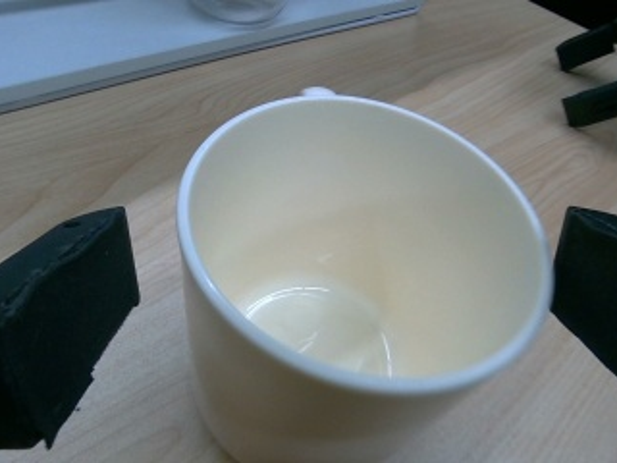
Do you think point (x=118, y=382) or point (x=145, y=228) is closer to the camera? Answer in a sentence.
It's point (x=118, y=382).
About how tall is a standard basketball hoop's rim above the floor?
A standard basketball rim is about 3.05 metres (10 feet) above the floor.
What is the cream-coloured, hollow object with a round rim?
A mug
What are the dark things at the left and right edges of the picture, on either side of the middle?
The gripper's fingers
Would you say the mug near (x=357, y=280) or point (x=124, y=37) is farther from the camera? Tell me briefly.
Point (x=124, y=37), by depth.
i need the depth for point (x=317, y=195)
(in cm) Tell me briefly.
Approximately 13.0 centimeters.
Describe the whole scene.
A cream-coloured cup with a pale rim stands on a light wood-grain surface, between two black gripper fingers. Behind it are a pale, flat surface with the base of a clear object on it, and some black parts at the upper right.
